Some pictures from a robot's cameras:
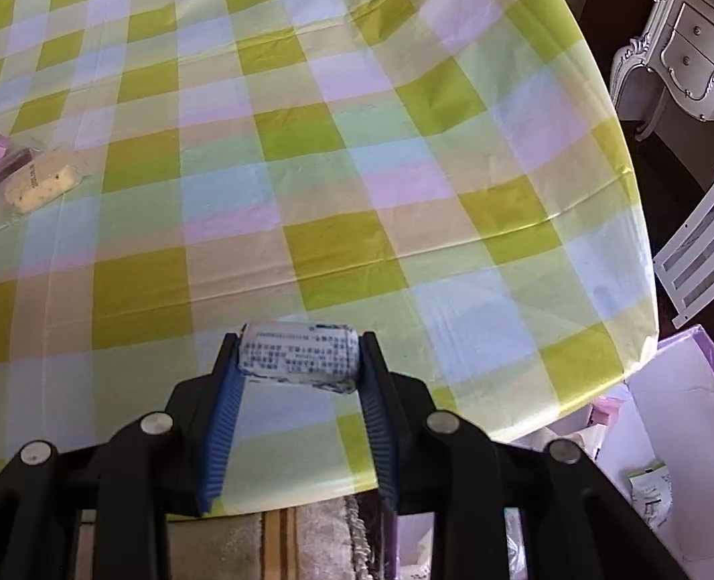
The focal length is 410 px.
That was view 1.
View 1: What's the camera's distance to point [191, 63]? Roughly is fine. 305 mm
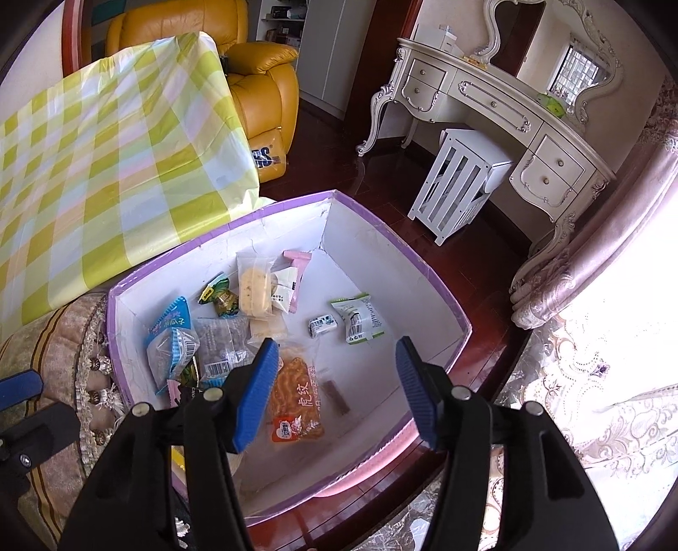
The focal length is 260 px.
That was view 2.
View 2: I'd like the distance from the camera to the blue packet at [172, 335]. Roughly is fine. 215 mm
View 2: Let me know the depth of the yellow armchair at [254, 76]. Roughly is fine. 805 mm
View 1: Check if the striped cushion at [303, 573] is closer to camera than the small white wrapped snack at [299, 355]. No
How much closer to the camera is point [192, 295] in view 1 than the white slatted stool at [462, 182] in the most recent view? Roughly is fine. 706 mm
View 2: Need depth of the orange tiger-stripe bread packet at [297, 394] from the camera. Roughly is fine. 240 mm
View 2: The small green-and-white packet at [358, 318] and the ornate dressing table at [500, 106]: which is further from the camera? The ornate dressing table
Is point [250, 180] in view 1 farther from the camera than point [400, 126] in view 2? No
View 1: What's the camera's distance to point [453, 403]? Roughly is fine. 189 mm
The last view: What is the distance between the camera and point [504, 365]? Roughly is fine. 885 mm
